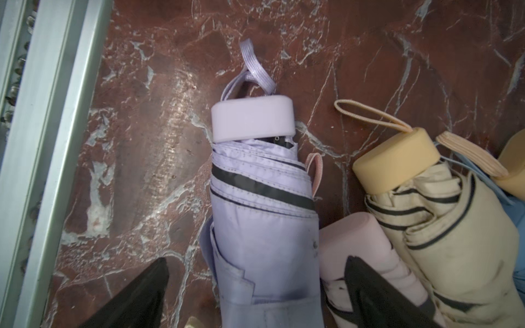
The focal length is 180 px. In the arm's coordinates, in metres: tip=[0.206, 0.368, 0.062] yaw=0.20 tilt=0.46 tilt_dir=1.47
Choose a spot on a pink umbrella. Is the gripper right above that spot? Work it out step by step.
Pink umbrella: pixel (361, 235)
Spot straight below the gripper: (258, 264)
Error right in the image: about 0.067 m
Error up in the image: about 0.007 m
Image right, in the arm's axes = (cos(yaw), sin(yaw)) = (cos(0.20), sin(0.20)) = (0.980, 0.199)
Image up, in the arm's axes = (-sin(yaw), cos(yaw)) = (-0.199, 0.980)
Move = error right * image right + error up * image up = 0.067 * (0.980, 0.199) + 0.007 * (-0.199, 0.980) = (0.064, 0.020) m
Target = tip + move = (0.206, 0.368) + (0.064, 0.020) = (0.270, 0.388) m
Distance to move = sqrt(0.064^2 + 0.020^2) = 0.067 m
Lined up (within 0.02 m)? 0.067 >= 0.02, so no
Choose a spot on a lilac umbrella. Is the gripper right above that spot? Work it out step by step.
Lilac umbrella: pixel (264, 215)
Spot straight below the gripper: (258, 264)
Error right in the image: about 0.003 m
Error up in the image: about 0.024 m
Image right, in the arm's axes = (cos(yaw), sin(yaw)) = (cos(0.20), sin(0.20)) = (0.980, 0.199)
Image up, in the arm's axes = (-sin(yaw), cos(yaw)) = (-0.199, 0.980)
Move = error right * image right + error up * image up = 0.003 * (0.980, 0.199) + 0.024 * (-0.199, 0.980) = (-0.002, 0.024) m
Target = tip + move = (0.206, 0.368) + (-0.002, 0.024) = (0.204, 0.392) m
Distance to move = sqrt((-0.002)^2 + 0.024^2) = 0.024 m
Lined up (within 0.02 m)? 0.024 >= 0.02, so no
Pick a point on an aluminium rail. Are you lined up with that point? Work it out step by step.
Aluminium rail: pixel (51, 141)
Spot straight below the gripper: (258, 264)
Error right in the image: about -0.145 m
Error up in the image: about 0.061 m
Image right, in the arm's axes = (cos(yaw), sin(yaw)) = (cos(0.20), sin(0.20)) = (0.980, 0.199)
Image up, in the arm's axes = (-sin(yaw), cos(yaw)) = (-0.199, 0.980)
Move = error right * image right + error up * image up = -0.145 * (0.980, 0.199) + 0.061 * (-0.199, 0.980) = (-0.154, 0.031) m
Target = tip + move = (0.206, 0.368) + (-0.154, 0.031) = (0.052, 0.399) m
Distance to move = sqrt((-0.154)^2 + 0.031^2) = 0.157 m
Lined up (within 0.02 m)? 0.157 >= 0.02, so no
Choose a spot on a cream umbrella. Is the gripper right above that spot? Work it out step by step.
Cream umbrella: pixel (443, 227)
Spot straight below the gripper: (258, 264)
Error right in the image: about 0.116 m
Error up in the image: about 0.013 m
Image right, in the arm's axes = (cos(yaw), sin(yaw)) = (cos(0.20), sin(0.20)) = (0.980, 0.199)
Image up, in the arm's axes = (-sin(yaw), cos(yaw)) = (-0.199, 0.980)
Move = error right * image right + error up * image up = 0.116 * (0.980, 0.199) + 0.013 * (-0.199, 0.980) = (0.111, 0.036) m
Target = tip + move = (0.206, 0.368) + (0.111, 0.036) = (0.317, 0.404) m
Distance to move = sqrt(0.111^2 + 0.036^2) = 0.117 m
Lined up (within 0.02 m)? 0.117 >= 0.02, so no
